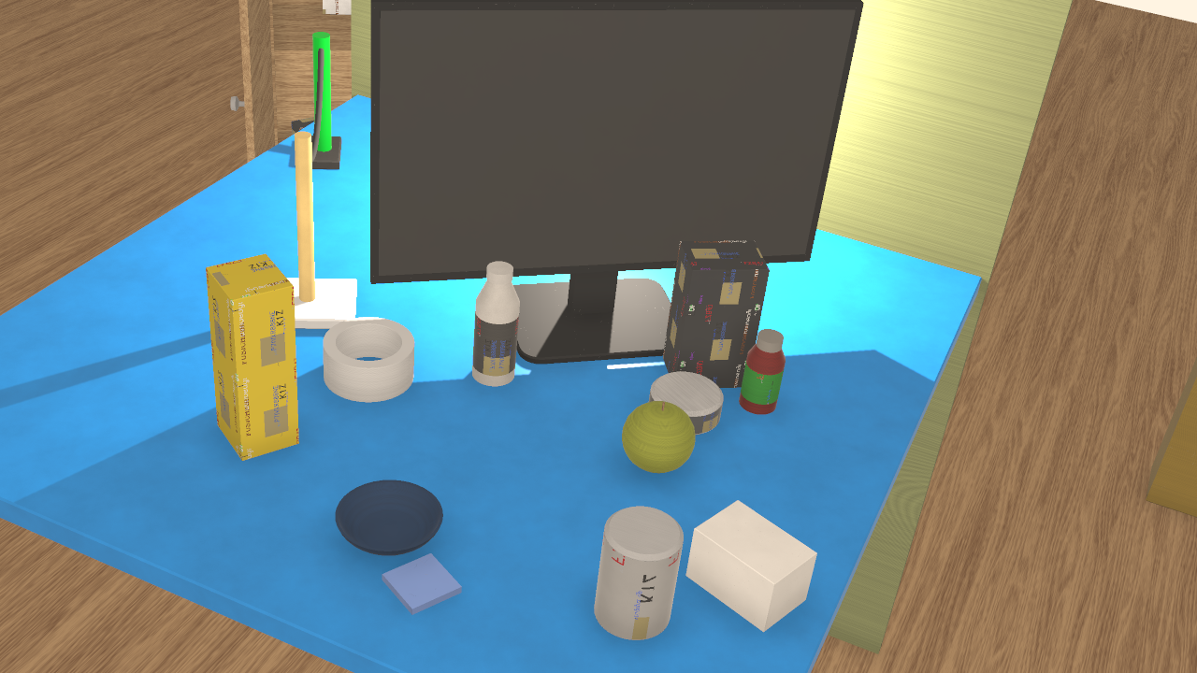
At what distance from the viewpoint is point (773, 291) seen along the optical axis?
73.34 inches

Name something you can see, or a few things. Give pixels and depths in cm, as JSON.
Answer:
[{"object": "box", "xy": [715, 309], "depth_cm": 159.5}, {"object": "can", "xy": [691, 397], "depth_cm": 158.2}]

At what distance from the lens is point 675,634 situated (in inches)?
51.96

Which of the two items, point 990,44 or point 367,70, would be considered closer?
point 990,44

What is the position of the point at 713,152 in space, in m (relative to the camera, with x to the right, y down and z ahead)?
(0.139, -0.220, 1.654)

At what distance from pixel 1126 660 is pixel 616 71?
4.958 feet

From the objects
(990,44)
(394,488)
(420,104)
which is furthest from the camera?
(990,44)

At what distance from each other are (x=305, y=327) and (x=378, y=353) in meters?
0.11

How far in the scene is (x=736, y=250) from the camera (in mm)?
1606

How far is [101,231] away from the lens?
326.7 cm

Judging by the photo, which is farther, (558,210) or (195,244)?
(195,244)

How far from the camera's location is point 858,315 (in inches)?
72.11

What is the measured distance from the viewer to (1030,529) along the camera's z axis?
2679mm

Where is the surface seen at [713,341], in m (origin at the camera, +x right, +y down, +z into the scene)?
(0.136, 0.006, 1.621)

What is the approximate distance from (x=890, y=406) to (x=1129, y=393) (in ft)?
5.48

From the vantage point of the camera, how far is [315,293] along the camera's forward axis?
5.661ft

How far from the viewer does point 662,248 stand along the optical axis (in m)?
1.71

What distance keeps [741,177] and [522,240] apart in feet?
0.91
